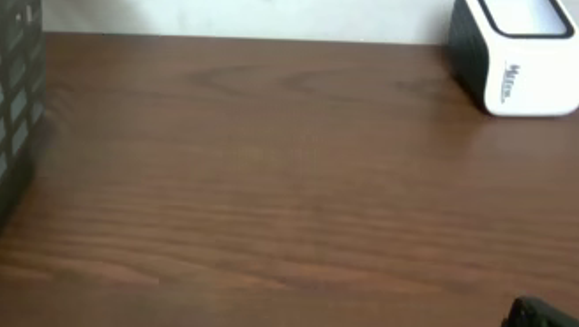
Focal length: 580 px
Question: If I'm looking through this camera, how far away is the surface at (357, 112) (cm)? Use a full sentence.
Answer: Relative to the camera, the surface at (357, 112) sits at a depth of 49.1 cm.

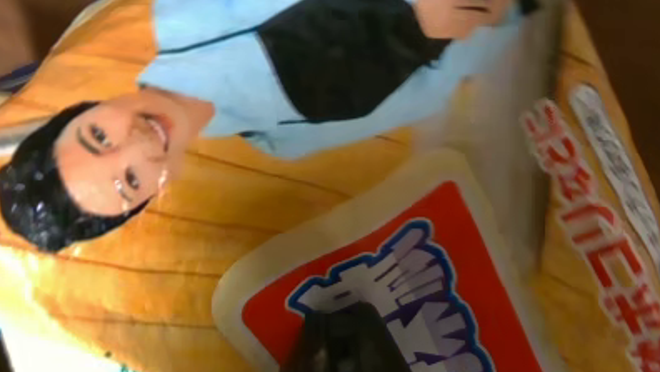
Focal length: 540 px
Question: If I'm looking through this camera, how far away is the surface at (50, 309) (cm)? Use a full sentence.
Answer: Relative to the camera, the surface at (50, 309) sits at a depth of 7.2 cm.

